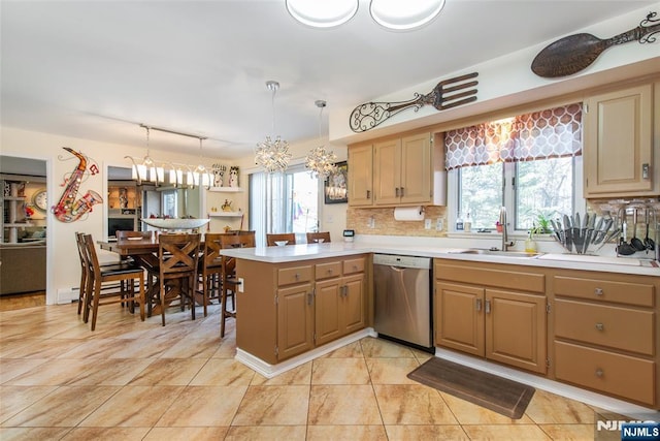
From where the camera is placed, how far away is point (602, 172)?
2.17 metres

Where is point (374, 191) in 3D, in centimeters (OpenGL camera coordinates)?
(51, 33, -354)

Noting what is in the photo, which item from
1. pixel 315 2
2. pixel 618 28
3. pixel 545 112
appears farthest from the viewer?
pixel 545 112

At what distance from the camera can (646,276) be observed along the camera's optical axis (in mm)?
1787

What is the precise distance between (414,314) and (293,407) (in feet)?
4.34

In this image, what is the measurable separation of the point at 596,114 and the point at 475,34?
1.03 m

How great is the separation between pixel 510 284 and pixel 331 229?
101 inches

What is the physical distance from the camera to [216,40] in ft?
7.08

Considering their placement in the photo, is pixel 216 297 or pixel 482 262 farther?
pixel 216 297

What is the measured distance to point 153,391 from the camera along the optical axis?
2123 mm

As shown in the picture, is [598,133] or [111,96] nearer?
[598,133]

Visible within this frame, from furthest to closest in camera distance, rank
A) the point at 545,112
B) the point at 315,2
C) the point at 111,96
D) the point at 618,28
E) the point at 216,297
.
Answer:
1. the point at 216,297
2. the point at 111,96
3. the point at 545,112
4. the point at 618,28
5. the point at 315,2

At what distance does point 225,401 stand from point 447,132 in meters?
3.04

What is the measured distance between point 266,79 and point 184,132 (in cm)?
224

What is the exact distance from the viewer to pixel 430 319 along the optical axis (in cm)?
268

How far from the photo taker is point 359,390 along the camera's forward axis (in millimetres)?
2141

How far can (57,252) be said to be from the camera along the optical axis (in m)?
4.45

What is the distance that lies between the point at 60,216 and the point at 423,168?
16.5 feet

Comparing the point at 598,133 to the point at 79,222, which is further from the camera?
the point at 79,222

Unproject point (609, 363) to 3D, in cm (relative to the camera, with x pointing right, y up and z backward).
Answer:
(171, -87, -189)

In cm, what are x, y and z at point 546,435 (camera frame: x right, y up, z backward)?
(118, -117, -169)

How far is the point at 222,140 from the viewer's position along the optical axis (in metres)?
4.88

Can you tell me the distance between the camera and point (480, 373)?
2.39 m
